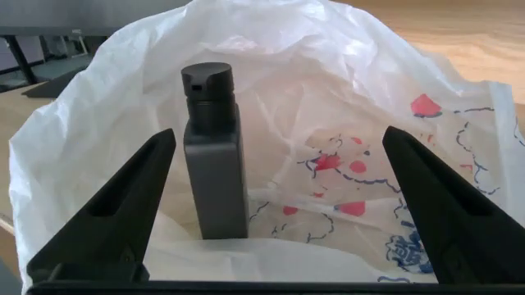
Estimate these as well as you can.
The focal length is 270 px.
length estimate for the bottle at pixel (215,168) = 0.12 meters
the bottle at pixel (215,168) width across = 0.03 meters
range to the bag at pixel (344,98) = 0.28 meters
